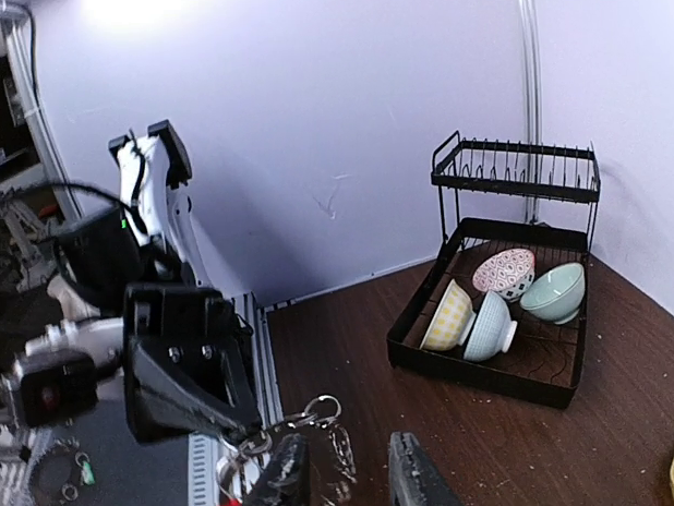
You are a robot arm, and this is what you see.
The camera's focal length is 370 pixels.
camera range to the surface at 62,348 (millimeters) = 156
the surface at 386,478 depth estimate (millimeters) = 407
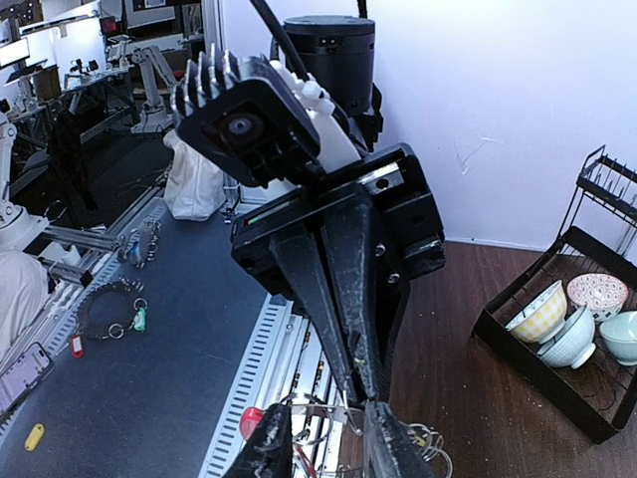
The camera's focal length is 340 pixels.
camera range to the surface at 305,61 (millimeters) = 172
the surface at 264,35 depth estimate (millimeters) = 556
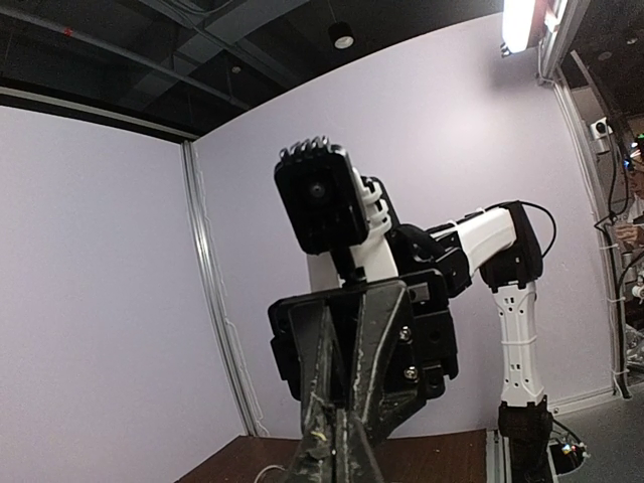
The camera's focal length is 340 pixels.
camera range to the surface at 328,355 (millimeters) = 131
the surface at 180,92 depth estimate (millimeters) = 2851
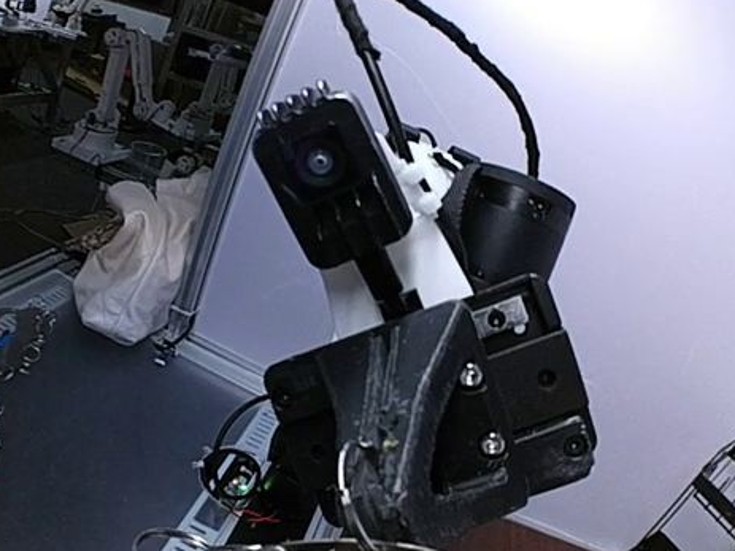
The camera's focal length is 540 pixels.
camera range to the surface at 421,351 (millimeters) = 134
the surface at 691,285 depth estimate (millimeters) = 618
